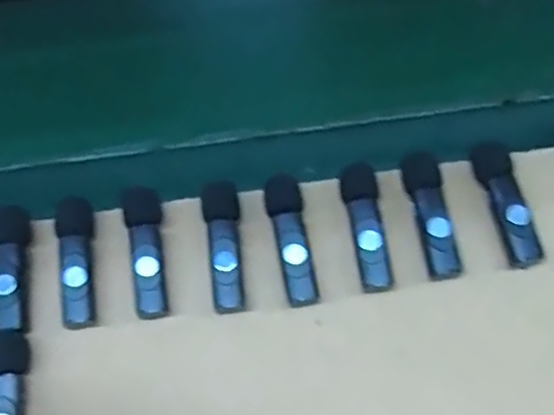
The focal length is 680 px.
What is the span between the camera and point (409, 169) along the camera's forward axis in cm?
34.0

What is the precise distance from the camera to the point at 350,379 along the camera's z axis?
307 mm

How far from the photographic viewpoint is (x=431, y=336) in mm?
314

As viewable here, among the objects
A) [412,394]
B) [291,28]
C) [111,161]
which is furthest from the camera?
[291,28]

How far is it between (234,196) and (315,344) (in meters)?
0.085

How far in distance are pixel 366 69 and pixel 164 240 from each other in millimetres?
195

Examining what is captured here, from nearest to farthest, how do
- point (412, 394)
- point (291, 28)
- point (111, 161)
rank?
point (412, 394) → point (111, 161) → point (291, 28)

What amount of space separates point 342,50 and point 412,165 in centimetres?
15.1

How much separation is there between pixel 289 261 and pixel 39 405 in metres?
0.134

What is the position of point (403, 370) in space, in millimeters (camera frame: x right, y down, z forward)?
(57, 74, 307)

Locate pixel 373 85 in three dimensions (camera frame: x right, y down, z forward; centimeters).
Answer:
(6.2, -7.8, 44.8)

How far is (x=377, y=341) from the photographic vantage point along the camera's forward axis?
31.4cm

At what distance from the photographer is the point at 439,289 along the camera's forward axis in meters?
0.323

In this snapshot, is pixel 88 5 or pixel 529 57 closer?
pixel 529 57

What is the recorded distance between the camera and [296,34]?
47.4 cm

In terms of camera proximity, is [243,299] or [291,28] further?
[291,28]

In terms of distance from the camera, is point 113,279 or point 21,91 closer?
point 113,279

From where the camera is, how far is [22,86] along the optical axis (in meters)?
0.502

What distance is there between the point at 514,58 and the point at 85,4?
1.001ft

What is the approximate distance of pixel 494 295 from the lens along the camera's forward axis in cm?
32.1

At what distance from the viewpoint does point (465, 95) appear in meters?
0.441

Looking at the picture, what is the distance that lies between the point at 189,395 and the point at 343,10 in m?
0.294

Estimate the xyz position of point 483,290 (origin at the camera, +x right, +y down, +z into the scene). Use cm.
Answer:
(9.7, 3.9, 32.2)
